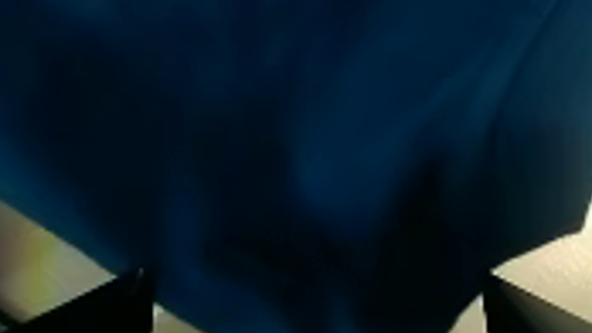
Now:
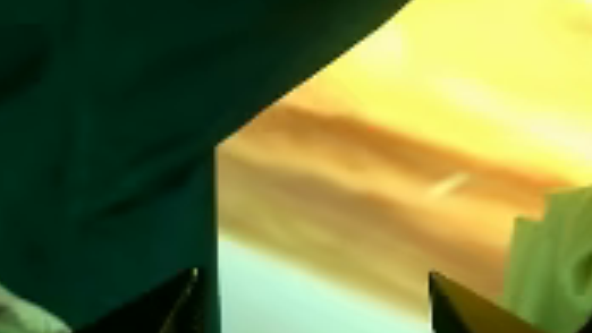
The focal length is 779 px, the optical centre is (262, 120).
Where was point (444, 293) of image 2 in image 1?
on the gripper
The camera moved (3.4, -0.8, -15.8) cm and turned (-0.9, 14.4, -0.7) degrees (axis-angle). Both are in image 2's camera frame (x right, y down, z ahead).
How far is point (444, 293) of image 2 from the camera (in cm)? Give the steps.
In image 1: it moves with the camera, so can't triangulate
Depth by eye ~ 17.6 cm
